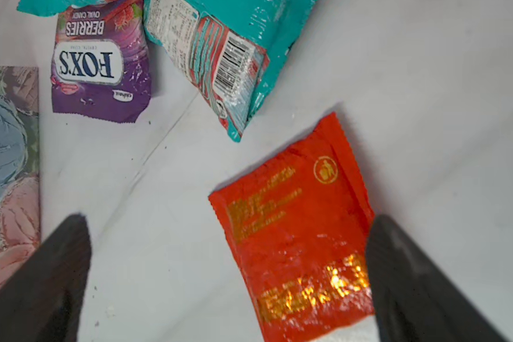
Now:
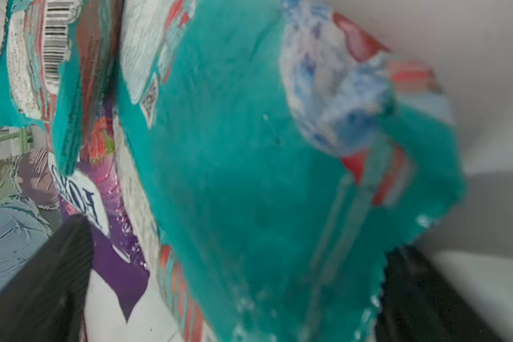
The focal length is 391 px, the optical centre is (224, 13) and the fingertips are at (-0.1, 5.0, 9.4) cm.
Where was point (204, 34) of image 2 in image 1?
out of view
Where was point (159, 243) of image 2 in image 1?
[198, 19]
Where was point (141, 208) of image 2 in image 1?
[181, 15]
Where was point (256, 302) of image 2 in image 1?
out of view
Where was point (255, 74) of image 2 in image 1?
out of view
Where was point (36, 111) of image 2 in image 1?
out of view
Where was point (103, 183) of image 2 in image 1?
[125, 40]
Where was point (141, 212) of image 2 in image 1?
[180, 17]
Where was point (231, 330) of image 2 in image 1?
[247, 20]
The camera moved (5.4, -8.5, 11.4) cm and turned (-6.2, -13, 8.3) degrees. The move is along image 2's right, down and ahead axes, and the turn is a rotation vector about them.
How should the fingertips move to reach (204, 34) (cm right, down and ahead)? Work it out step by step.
Same point in image 1: out of view, so can't triangulate
Depth ≈ 10.2 cm
Right of the camera = (x − centre x) × depth / focal length = (204 − 224) × 10.2 / 391 = -0.5 cm
Down from the camera = (y − centre y) × depth / focal length = (34 − 13) × 10.2 / 391 = 0.5 cm
From the fingertips = (right, down, depth) − fingertips = (-0.5, 0.5, 10.2) − (-0.1, 5.0, 9.4) = (-0.4, -4.5, 0.8) cm
If I closed now, would that point be between the fingertips? no
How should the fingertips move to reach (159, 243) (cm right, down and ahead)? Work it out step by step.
Same point in image 1: (198, 19)
Lens distortion: small
Corrected for the turn = (198, 19) rotated by (6.2, 13, -8.3) degrees = (285, -26)
Shift in y = -26 − 243 = -269 px
Pixels from centre = -26 − 13 = -39 px
Depth = (focal length × move down − pixels from centre × move ahead) / shift = (391 × (-8.5) − (-39) × 11.4) / (-269) = (-3323.5 − (-444.6)) / (-269) = -2878.9 / (-269) = 10.7 cm
Right of the camera ≈ -1.8 cm
Down from the camera ≈ 5.9 cm
From the fingertips = (right, down, depth) − fingertips = (-1.8, 5.9, 10.7) − (-0.1, 5.0, 9.4) = (-1.7, 0.9, 1.3) cm
If I closed now, would that point be between the fingertips? maybe
